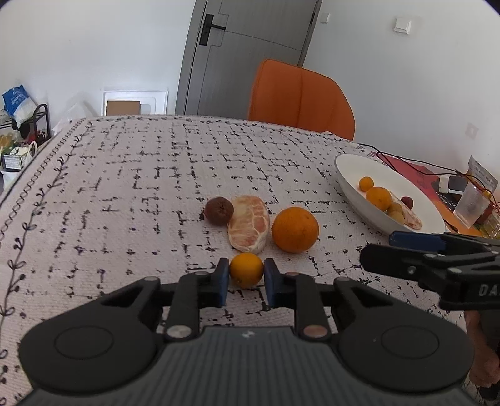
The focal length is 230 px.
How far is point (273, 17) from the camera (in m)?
1.24
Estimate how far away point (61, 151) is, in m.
0.24
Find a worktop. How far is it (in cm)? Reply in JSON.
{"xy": [141, 187], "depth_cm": 22.2}
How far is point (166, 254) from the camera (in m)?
0.17
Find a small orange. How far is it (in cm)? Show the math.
Location: (246, 269)
Edges: (246, 252), (246, 288)
Span in pixels = 288 - 252 = 36 px
Actual span ≈ 2.3 cm
Depth = focal length · actual span / span in pixels = 230 · 2.3 / 36 = 14.7 cm
